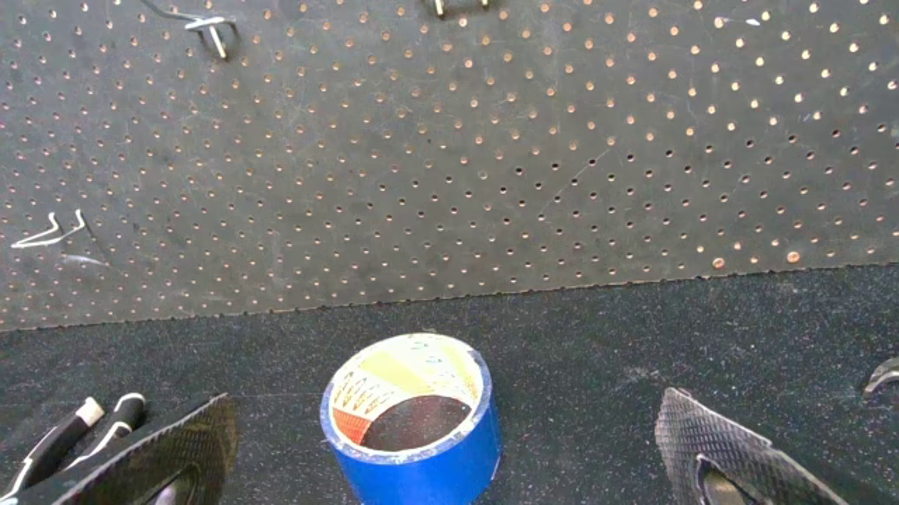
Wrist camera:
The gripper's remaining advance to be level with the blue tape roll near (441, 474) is 0.07m.
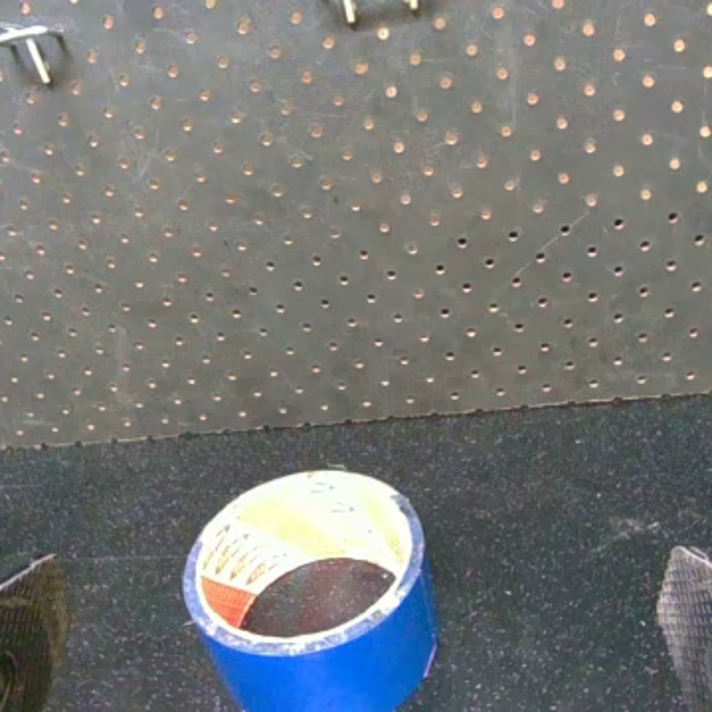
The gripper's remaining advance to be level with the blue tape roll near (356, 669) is 0.07m.
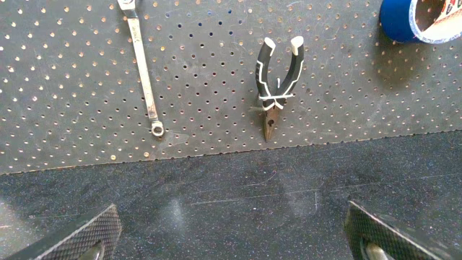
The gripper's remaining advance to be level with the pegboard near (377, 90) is 0.29m.
